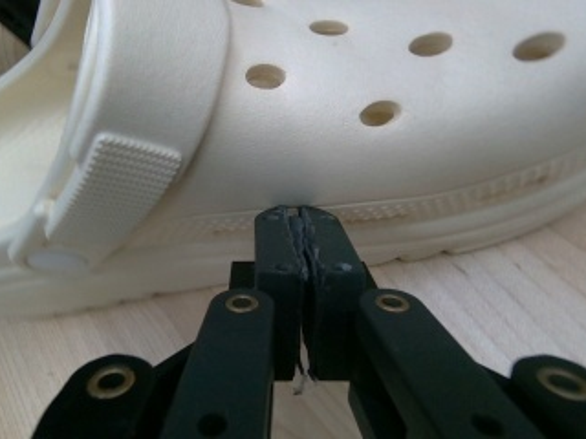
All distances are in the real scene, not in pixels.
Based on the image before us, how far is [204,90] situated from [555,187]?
3.63 inches

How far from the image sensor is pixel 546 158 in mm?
115

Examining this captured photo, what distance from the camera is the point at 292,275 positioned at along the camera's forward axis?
0.253ft

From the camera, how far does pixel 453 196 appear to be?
0.392 ft

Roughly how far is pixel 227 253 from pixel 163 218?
0.029 metres

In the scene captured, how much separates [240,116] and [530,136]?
78 mm

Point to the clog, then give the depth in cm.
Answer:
(423, 117), 9.8 cm

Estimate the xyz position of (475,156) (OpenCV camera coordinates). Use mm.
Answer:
(49, -17, 111)

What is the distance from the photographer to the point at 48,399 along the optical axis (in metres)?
0.148

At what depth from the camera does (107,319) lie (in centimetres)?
15.6

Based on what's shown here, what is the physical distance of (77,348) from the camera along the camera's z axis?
0.154 meters

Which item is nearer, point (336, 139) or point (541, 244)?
point (336, 139)

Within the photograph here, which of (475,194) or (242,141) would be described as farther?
(475,194)

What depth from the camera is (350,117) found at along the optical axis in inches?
3.39

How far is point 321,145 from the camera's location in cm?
8.6

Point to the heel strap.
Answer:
[121, 172]

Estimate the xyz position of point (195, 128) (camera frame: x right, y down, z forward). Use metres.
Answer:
(-0.020, -0.019, 0.080)

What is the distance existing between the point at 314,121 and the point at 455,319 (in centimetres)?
8.5

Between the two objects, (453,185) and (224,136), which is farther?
(453,185)
